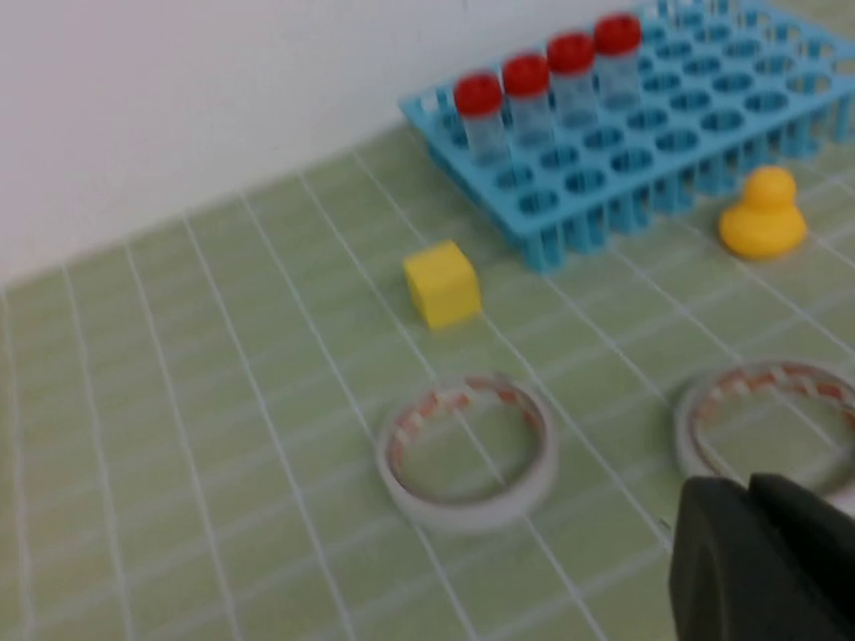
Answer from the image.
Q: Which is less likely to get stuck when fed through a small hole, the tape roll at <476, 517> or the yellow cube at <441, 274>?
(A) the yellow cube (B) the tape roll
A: A
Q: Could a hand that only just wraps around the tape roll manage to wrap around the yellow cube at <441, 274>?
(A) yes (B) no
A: A
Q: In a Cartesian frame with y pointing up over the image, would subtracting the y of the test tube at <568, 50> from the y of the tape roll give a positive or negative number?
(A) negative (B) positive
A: A
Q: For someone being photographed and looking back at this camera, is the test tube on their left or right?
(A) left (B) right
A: A
